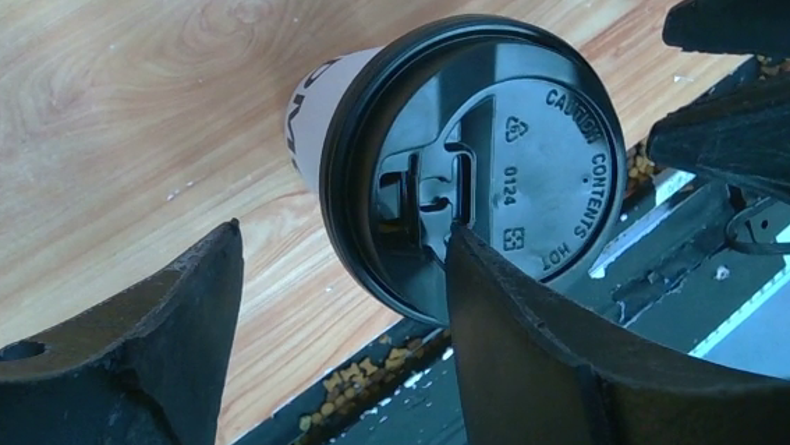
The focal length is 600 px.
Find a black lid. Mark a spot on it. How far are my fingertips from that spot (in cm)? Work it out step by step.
Where the fingertips would meet: at (343, 238), depth ≈ 14.9 cm
Black lid: at (475, 133), depth ≈ 15.7 cm
Forward = object depth − fingertip depth = 15.7 − 14.9 = 0.8 cm
Right of the fingertips ≈ 3.4 cm
Down from the fingertips ≈ -2.6 cm
Straight-line distance = √(forward² + right² + down²) = √(0.8² + 3.4² + (-2.6)²) = 4.4 cm
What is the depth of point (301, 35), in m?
0.259
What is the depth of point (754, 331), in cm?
40.8
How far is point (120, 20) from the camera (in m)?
0.233
